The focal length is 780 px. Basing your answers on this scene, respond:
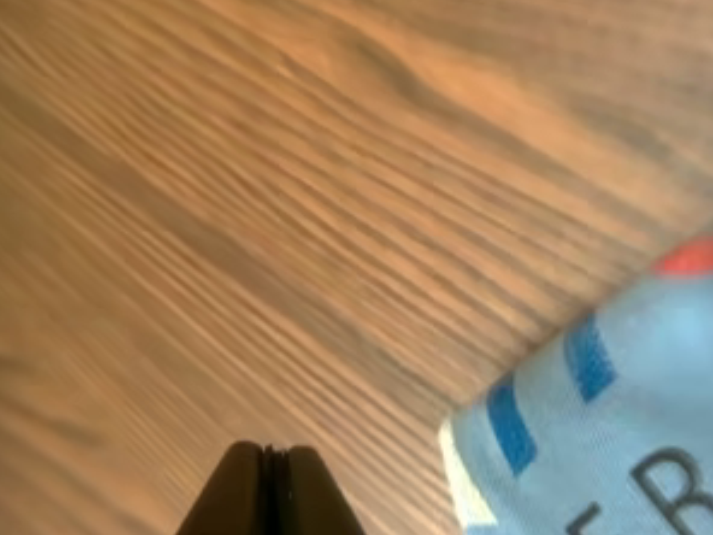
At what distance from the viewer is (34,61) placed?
0.259 meters

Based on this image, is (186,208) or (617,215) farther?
(186,208)

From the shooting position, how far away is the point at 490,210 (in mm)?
176

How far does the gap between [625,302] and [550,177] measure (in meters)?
0.037

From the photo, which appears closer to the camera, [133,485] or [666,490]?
[666,490]

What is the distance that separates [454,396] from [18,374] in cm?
17.6

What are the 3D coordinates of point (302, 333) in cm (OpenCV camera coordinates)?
(-1.5, 1.7, 20.9)

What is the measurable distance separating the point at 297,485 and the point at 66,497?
0.223 meters

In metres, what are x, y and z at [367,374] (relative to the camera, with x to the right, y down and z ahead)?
(0.002, 0.026, 0.199)

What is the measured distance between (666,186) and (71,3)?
0.192 metres

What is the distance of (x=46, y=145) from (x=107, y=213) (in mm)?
38

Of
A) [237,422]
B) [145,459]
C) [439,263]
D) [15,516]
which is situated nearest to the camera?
[439,263]

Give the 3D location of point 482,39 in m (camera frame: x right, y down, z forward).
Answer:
(0.028, -0.050, 0.172)

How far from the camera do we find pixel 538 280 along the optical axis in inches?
6.79

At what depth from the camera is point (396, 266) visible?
0.625 feet

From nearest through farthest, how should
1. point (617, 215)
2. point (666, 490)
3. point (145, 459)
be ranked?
1. point (666, 490)
2. point (617, 215)
3. point (145, 459)

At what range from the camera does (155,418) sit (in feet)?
0.798

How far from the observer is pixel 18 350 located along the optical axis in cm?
28.1

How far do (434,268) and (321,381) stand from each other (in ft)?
0.149

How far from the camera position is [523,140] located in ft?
0.559

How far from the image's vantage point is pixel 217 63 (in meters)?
0.214

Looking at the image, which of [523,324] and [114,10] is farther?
[114,10]

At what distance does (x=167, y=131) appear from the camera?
227 millimetres
